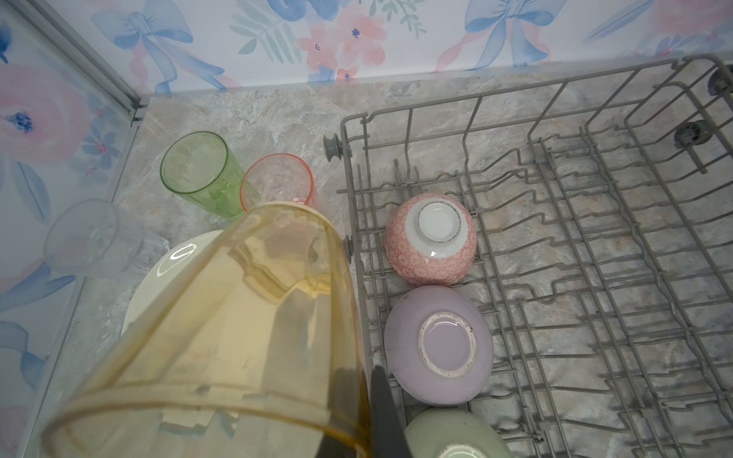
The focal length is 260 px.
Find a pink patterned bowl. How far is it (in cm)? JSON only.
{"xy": [431, 231], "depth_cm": 27.8}
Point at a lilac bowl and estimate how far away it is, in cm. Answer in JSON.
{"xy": [439, 344], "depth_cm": 23.2}
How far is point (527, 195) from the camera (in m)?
0.355
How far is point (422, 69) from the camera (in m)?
0.461
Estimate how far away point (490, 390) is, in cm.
28.4
